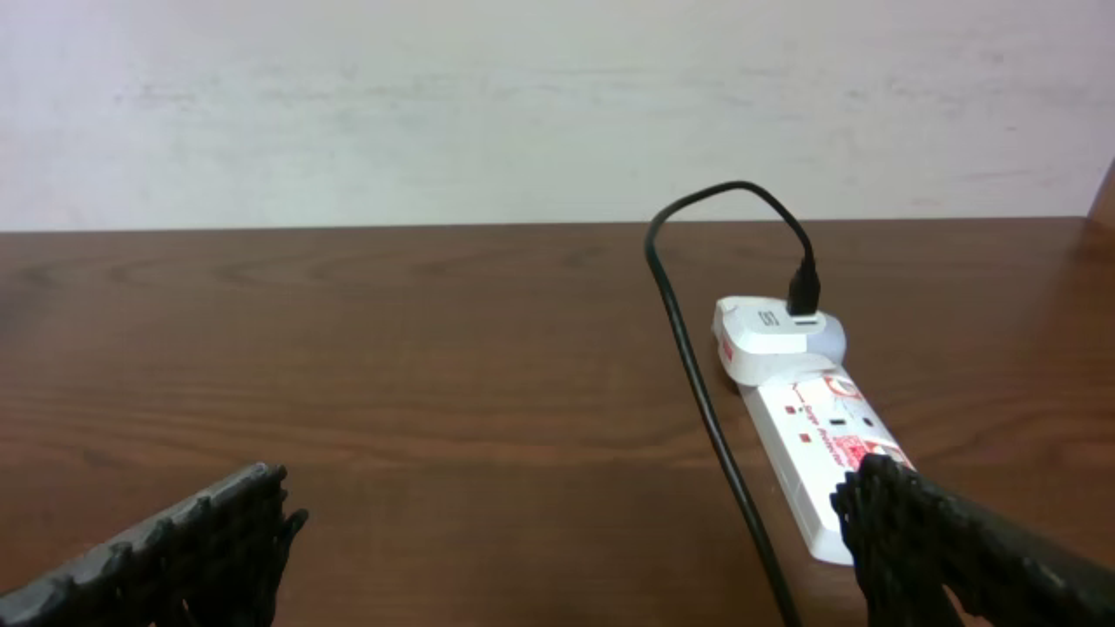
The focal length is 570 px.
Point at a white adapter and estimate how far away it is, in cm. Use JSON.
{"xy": [819, 425], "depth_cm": 30.5}
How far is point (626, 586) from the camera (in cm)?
25.7
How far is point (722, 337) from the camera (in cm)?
35.2
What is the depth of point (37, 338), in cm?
46.2
